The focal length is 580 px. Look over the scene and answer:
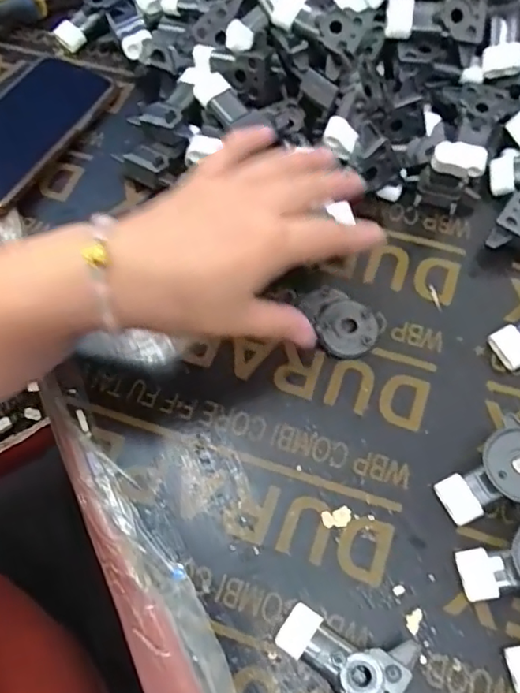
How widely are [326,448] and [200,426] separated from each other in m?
0.081

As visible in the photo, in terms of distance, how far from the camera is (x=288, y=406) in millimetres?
373

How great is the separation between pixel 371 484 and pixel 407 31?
1.064ft

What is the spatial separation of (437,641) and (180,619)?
142mm

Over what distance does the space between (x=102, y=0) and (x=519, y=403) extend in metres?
0.470

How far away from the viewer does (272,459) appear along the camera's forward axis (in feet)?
1.171

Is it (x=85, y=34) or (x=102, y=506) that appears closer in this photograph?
(x=102, y=506)

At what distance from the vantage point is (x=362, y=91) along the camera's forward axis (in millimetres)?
423

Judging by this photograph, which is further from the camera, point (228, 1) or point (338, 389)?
point (228, 1)

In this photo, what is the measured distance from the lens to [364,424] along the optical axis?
0.369 metres

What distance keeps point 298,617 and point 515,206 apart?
311 mm

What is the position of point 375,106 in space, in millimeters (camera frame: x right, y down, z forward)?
(82, -169, 430)

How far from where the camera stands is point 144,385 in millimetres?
379

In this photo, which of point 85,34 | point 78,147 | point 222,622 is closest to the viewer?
point 222,622

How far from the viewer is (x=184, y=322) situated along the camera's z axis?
305 millimetres

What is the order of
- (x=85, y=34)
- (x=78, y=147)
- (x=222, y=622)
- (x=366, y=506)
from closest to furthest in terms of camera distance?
(x=222, y=622) → (x=366, y=506) → (x=78, y=147) → (x=85, y=34)

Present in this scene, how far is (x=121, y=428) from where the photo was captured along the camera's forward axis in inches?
14.48

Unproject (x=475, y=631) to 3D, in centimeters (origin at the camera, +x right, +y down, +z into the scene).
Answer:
(11.8, 15.8, 31.2)

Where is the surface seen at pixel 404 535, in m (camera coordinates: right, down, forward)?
(0.085, 0.113, 0.337)

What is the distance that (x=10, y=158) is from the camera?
0.519 meters

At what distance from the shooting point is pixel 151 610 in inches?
12.06

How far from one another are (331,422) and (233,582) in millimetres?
115
